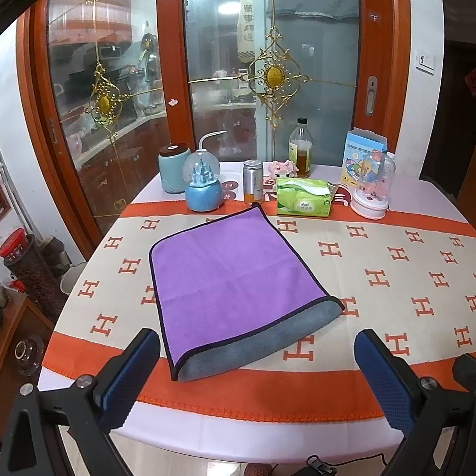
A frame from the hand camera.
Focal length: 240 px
which one's actually smaller, the purple towel @ (233, 273) or the green tissue pack?
green tissue pack
To end up at the bottle, should the snow globe be nudged left or right?
right
Toward the purple towel @ (233, 273), does the snow globe need to move up or down in the image?
down
